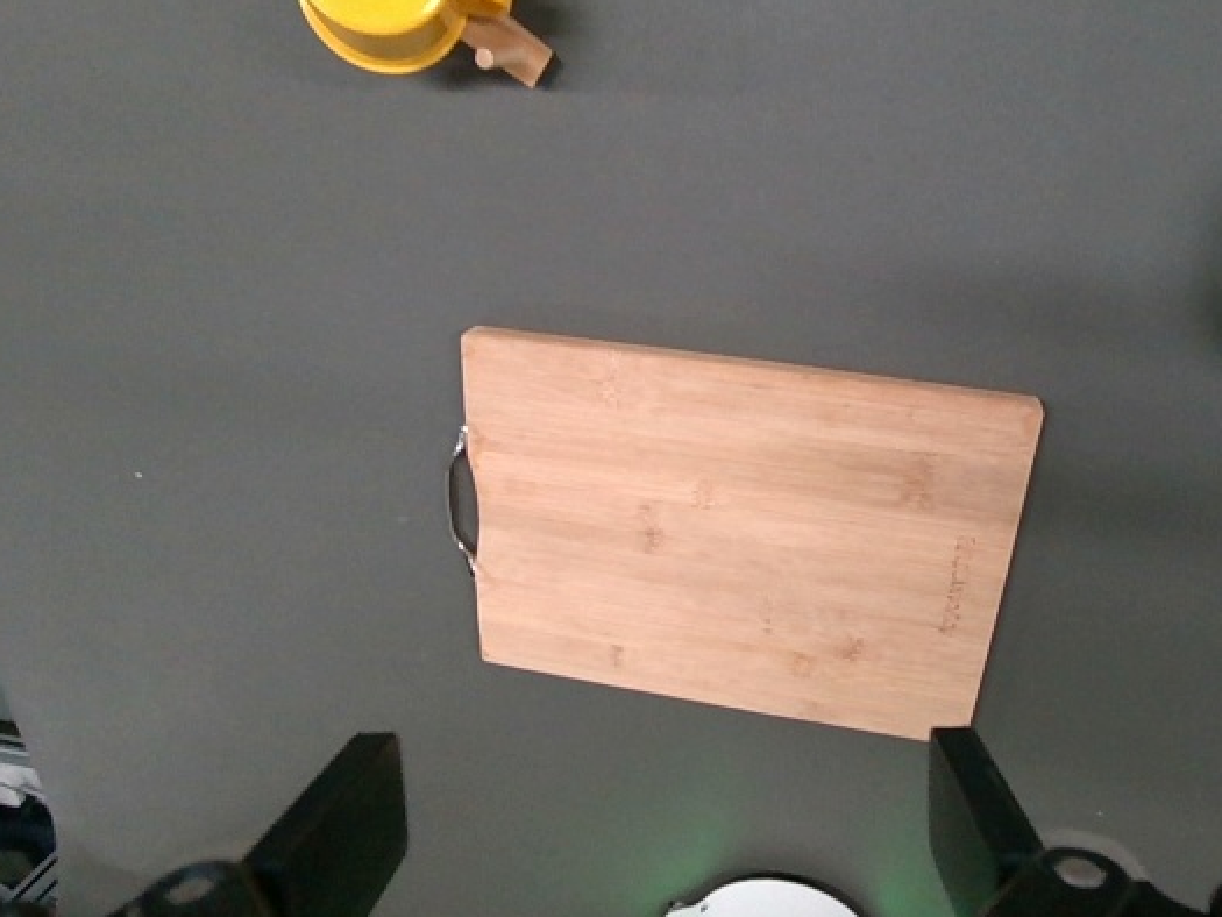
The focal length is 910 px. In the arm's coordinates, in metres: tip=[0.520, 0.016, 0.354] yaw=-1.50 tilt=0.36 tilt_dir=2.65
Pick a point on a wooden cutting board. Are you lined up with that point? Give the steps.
Wooden cutting board: at (757, 536)
Where the gripper would land: (834, 311)
Offset right in the image ≈ -0.041 m
Offset up in the image ≈ -0.135 m
Image right, in the arm's axes = (cos(yaw), sin(yaw)) = (cos(-1.50), sin(-1.50)) = (0.071, -0.997)
Image up, in the arm's axes = (-sin(yaw), cos(yaw)) = (0.997, 0.071)
Move = offset right × image right + offset up × image up = -0.041 × (0.071, -0.997) + (-0.135) × (0.997, 0.071) = (-0.138, 0.031) m
Goal = tip + move = (0.520, 0.016) + (-0.138, 0.031) = (0.382, 0.047) m
Distance to move = √((-0.138)² + 0.031²) = 0.141 m
Lined up (within 0.02 m)? 0.141 ≥ 0.02, so no
